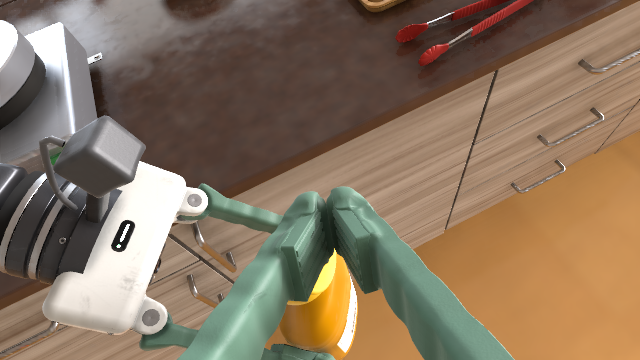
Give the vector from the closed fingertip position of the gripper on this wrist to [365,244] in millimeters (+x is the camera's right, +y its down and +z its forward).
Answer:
(11, 5, -42)

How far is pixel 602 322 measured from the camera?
1.130 m

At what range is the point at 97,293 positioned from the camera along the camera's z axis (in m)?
0.200

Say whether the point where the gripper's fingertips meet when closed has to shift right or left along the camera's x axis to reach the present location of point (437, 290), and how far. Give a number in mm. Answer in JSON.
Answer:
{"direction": "right", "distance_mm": 27}

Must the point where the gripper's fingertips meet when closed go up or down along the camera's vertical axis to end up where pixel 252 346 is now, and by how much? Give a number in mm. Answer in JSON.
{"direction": "down", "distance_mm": 32}

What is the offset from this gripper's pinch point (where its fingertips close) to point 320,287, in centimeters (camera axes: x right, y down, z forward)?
(-0.5, 3.4, 0.7)

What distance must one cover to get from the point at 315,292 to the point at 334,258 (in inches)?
0.93

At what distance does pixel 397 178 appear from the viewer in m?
0.780

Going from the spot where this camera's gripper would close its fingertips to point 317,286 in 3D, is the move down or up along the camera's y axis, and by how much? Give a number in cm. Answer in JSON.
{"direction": "down", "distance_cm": 3.3}

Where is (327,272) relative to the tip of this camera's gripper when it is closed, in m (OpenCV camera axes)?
(-0.001, 0.029, 0.014)

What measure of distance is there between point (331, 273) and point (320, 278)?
0.033 feet

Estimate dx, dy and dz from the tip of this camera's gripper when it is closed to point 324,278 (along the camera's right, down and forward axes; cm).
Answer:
(-0.3, 3.1, 1.1)

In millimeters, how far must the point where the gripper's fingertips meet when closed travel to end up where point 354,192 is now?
22

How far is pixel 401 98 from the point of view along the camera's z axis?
1.831 feet

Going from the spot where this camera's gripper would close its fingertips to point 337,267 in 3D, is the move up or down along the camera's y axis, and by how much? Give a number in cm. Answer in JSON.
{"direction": "down", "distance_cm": 4.0}

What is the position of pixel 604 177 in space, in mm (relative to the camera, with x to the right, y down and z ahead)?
(1031, -9, 1356)

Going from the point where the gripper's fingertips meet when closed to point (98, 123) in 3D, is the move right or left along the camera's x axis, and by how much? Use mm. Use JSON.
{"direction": "left", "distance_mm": 98}

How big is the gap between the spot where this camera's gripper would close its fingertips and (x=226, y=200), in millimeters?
114

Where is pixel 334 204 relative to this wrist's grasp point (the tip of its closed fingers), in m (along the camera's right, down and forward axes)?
(0.001, -0.008, -0.018)
